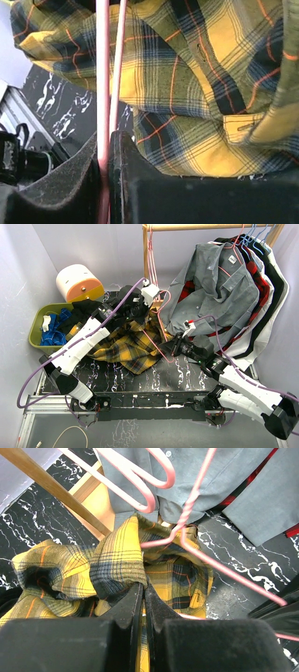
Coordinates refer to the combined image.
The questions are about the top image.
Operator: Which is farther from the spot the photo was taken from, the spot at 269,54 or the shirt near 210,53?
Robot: the shirt near 210,53
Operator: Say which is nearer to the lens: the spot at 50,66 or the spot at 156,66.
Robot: the spot at 156,66
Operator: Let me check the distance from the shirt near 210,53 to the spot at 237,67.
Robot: 37 mm
